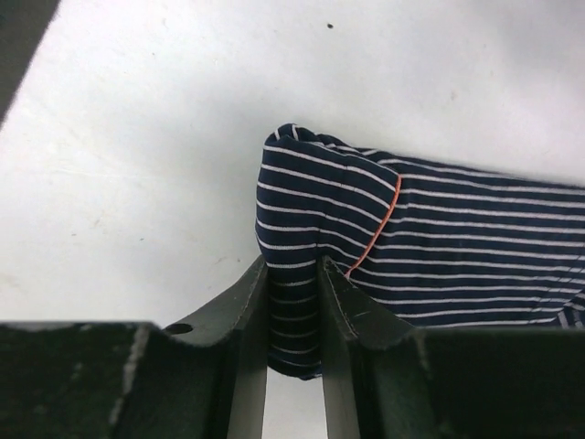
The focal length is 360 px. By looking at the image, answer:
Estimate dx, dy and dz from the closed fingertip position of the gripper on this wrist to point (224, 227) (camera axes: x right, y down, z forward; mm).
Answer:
(-30, -15, 6)

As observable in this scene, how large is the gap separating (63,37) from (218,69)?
5.3cm

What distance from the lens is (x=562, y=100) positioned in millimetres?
180

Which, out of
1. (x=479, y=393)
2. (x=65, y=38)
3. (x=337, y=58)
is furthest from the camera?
(x=337, y=58)

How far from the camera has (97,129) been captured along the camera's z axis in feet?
0.435

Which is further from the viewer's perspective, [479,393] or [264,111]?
[264,111]

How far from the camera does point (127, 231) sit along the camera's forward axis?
0.146 metres

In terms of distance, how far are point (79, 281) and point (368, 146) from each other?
13.6cm

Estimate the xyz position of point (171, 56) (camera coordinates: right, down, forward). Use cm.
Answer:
(-4.7, -6.2, 13.2)

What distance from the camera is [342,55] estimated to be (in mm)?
147

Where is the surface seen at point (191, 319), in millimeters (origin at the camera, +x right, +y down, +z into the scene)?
(-24, 22, 82)

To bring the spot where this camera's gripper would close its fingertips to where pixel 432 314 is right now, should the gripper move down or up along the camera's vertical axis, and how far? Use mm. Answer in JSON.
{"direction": "down", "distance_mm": 30}

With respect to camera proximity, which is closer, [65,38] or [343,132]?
[65,38]

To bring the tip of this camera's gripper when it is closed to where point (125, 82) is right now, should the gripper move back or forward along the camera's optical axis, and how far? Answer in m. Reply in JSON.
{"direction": "back", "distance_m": 0.019}

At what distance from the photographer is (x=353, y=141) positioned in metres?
0.158

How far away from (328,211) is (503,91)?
106 millimetres

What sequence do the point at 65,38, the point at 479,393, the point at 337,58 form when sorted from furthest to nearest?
the point at 337,58, the point at 65,38, the point at 479,393

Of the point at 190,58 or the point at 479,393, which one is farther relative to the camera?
the point at 190,58

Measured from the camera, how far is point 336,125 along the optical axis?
0.508 ft

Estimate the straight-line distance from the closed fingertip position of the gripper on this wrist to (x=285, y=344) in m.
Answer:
0.033

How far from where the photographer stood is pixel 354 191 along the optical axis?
0.489ft

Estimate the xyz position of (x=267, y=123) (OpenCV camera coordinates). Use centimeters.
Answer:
(-1.2, -4.1, 14.7)

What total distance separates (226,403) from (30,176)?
12.1 cm

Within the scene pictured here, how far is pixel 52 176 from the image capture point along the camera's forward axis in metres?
0.133

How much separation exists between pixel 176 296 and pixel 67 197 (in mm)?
60

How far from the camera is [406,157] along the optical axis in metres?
0.164

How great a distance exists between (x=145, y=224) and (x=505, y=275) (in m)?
0.179
